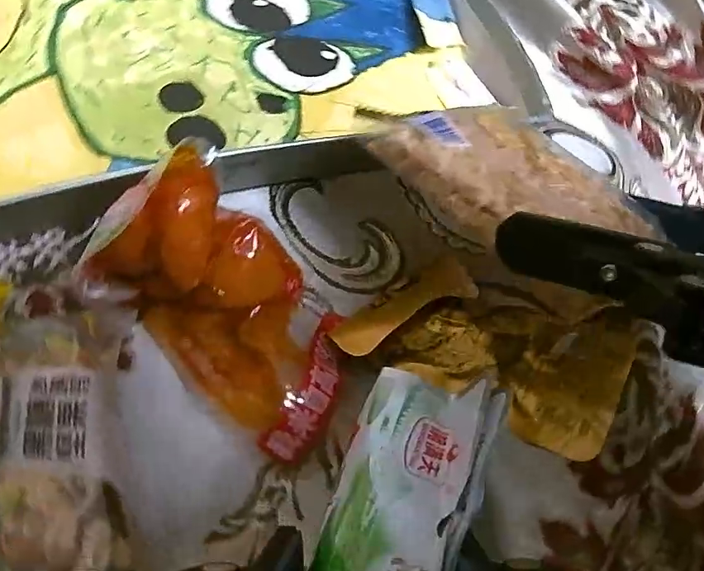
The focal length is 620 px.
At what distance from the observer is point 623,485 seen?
19.0 cm

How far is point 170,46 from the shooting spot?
0.27 metres

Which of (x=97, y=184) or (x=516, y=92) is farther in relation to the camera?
(x=516, y=92)

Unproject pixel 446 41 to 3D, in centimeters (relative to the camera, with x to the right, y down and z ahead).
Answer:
(5.1, -13.9, 32.3)

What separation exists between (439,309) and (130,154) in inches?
5.46

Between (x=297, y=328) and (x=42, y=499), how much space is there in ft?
0.36

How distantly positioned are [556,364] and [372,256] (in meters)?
0.09

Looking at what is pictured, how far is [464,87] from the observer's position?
316mm

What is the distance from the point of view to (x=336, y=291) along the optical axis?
236mm

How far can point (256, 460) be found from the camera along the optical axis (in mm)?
194

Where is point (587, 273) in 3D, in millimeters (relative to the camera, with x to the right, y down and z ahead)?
(62, -5, 154)

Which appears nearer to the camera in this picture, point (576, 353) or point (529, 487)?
point (529, 487)

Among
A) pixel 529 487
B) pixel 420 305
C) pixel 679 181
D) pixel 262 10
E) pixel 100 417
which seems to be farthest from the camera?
pixel 679 181

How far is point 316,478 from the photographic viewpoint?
196mm

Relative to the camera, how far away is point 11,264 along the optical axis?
19.7 centimetres

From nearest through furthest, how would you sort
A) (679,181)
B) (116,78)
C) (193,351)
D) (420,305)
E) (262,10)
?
(193,351)
(420,305)
(116,78)
(262,10)
(679,181)

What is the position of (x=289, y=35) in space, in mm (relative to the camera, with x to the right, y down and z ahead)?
(-32, -129, 294)

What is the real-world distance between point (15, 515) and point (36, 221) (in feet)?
0.34

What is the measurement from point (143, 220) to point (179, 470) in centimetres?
8.0

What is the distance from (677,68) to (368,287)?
28.1 cm

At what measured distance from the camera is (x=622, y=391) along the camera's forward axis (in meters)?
0.21

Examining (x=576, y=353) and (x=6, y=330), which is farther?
(x=576, y=353)

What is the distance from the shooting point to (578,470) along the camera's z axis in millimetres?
185
